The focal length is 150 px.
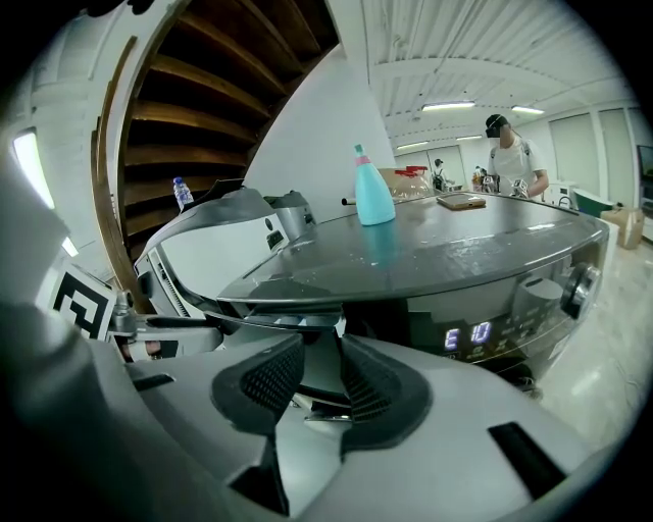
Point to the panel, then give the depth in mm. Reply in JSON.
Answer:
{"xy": [318, 360], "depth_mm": 109}

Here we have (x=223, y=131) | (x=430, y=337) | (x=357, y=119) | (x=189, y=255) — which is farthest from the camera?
(x=357, y=119)

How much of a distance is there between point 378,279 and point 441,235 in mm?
116

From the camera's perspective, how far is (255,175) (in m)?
1.465

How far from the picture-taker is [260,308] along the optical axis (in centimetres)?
14.3

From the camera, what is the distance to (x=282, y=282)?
0.522 ft

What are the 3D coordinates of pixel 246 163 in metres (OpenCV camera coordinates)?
(-0.861, -1.017, 1.390)

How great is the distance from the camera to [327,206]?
1.506 metres

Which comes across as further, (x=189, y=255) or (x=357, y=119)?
(x=357, y=119)

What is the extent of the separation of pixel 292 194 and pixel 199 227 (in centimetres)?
88.9

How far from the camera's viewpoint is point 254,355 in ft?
0.223

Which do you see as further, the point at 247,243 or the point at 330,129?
the point at 330,129

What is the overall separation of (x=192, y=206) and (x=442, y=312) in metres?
0.710

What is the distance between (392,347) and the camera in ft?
0.262

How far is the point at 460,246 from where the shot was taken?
122 mm

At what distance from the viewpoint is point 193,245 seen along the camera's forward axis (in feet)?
1.172

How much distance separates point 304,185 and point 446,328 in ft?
5.248

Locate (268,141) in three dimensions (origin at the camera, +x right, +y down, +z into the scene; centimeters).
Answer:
(-58.5, -119.3, 128.8)
